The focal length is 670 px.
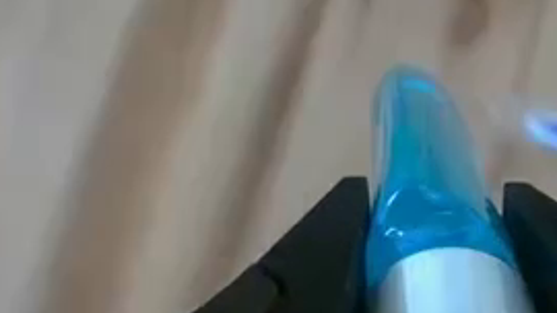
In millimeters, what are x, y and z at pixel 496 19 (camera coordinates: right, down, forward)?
(97, -61, 284)

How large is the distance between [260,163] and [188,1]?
0.085 m

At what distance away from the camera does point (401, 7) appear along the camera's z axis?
0.294m

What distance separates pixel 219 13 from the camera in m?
0.310

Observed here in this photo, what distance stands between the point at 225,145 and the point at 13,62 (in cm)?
11.0

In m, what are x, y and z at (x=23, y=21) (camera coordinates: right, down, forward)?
(-0.118, -0.064, 0.329)

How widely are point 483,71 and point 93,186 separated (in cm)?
17.9

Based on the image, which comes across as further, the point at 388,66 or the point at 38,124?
the point at 38,124

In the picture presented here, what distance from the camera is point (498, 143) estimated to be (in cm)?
27.7

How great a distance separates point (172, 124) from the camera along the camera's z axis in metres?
0.307

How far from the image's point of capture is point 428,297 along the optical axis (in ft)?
0.231

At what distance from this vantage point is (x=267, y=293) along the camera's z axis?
0.232 feet

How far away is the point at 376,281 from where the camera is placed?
0.261 ft

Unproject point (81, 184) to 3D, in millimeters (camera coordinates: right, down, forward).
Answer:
(-85, 11, 312)

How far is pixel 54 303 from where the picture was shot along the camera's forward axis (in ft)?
1.004

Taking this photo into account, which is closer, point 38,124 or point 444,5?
point 444,5

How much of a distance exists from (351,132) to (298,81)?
34 millimetres

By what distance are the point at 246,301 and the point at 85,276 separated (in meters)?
0.251

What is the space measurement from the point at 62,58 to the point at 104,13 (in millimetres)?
28

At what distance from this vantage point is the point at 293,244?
83 millimetres
